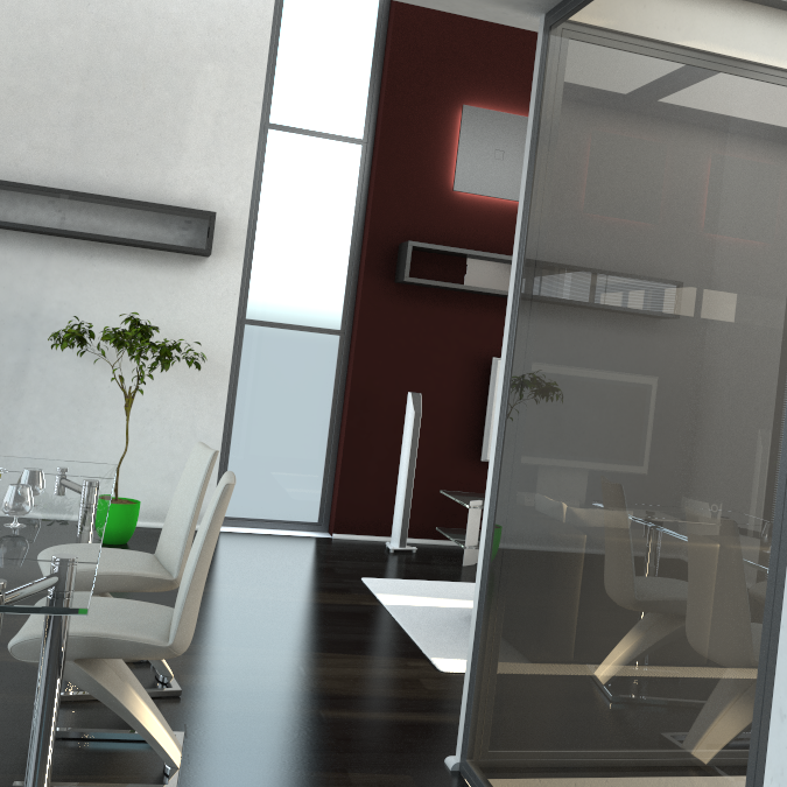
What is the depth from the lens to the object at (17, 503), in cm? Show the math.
Edges: (17, 483), (17, 528)
Actual size parallel to the image plane: about 14.5 cm
Size in pixels = 528 - 483 = 45 px
Focal length: about 1030 px
Distance from the camera = focal length * actual size / size in pixels = 1030 * 14.5 / 45 = 331.9 cm
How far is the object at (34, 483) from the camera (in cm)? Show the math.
Edges: (33, 467), (33, 496)
Actual size parallel to the image plane: about 10.5 cm
Size in pixels = 496 - 467 = 29 px
Distance from the camera = focal length * actual size / size in pixels = 1030 * 10.5 / 29 = 372.9 cm
